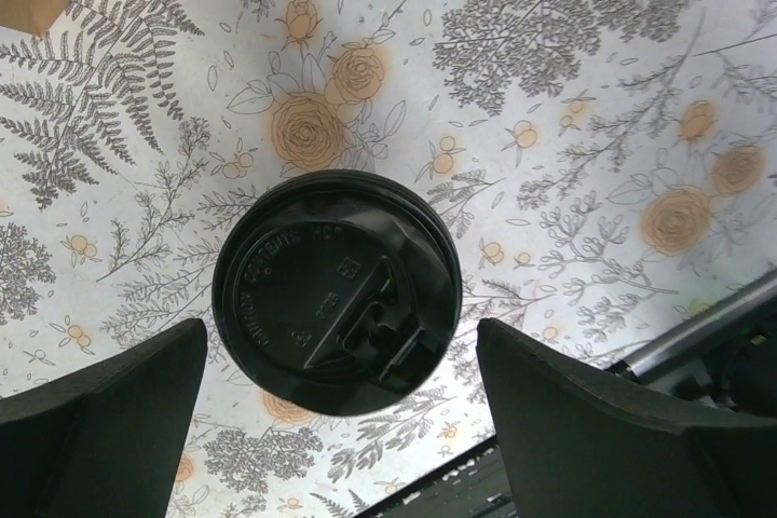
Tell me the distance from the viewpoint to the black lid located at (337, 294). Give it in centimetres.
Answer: About 15.4 cm from the camera.
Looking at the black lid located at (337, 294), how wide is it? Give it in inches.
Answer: It's about 3.3 in across.
